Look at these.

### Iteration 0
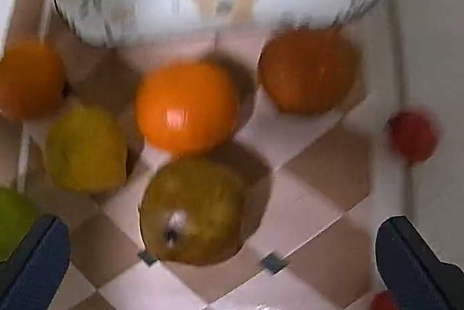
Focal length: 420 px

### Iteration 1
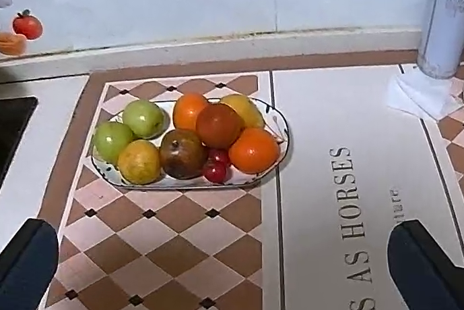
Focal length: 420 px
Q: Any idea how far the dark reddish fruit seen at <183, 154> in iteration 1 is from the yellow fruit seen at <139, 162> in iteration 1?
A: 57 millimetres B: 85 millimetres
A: A
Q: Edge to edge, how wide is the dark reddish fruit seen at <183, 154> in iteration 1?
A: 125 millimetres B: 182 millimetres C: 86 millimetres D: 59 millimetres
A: D
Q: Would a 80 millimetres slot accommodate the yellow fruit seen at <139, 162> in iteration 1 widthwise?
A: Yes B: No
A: A
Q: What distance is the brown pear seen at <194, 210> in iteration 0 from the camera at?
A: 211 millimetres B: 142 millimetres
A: A
